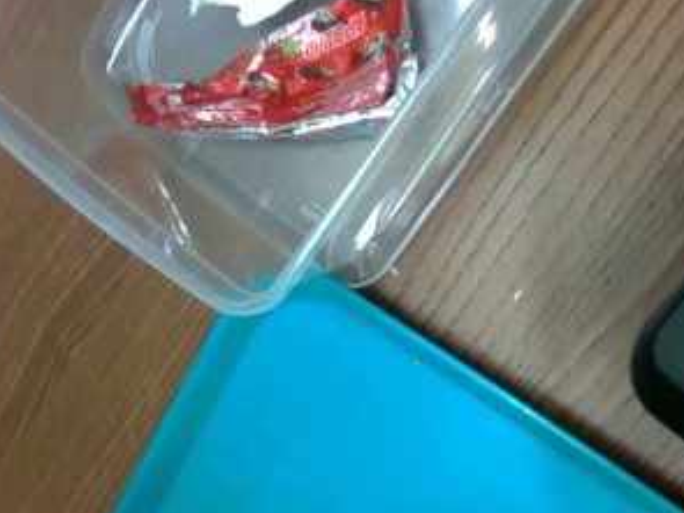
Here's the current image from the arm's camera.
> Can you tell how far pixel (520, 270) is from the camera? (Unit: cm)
Approximately 33.0 cm.
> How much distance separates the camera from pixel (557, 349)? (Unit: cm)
Approximately 32.6 cm.
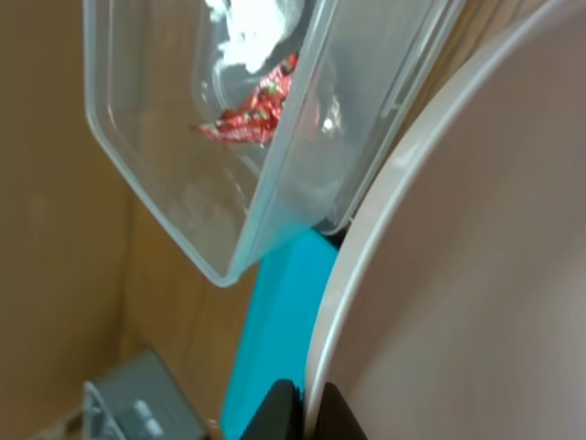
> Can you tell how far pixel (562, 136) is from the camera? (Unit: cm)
Approximately 11.0 cm.
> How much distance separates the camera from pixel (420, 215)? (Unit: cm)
Approximately 9.9 cm.
